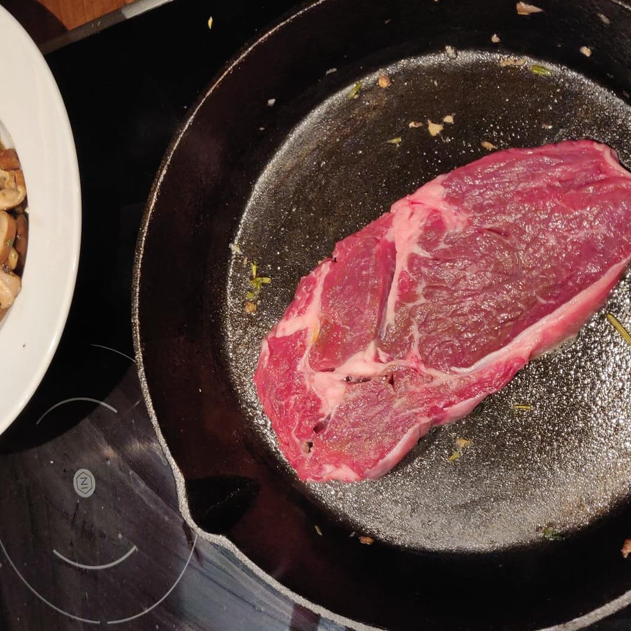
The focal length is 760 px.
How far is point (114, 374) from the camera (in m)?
0.405
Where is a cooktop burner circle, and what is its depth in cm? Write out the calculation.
Pixel: (86, 492)
Opposite edges: (66, 343), (108, 623)
Apparent size = sqrt((108 - 66)**2 + (623 - 343)**2) = 283 px
Physical size ~ 15.0 cm
Depth = focal length * physical size / apparent size = 760 * 15.0 / 283 = 40.3 cm
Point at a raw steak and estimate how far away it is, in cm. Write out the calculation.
Pixel: (447, 301)
Opposite edges: (276, 434), (622, 169)
Apparent size = sqrt((622 - 276)**2 + (434 - 169)**2) = 436 px
Physical size ~ 19.7 cm
Depth = focal length * physical size / apparent size = 760 * 19.7 / 436 = 34.3 cm
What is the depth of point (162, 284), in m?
0.388
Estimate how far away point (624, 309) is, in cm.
34.5
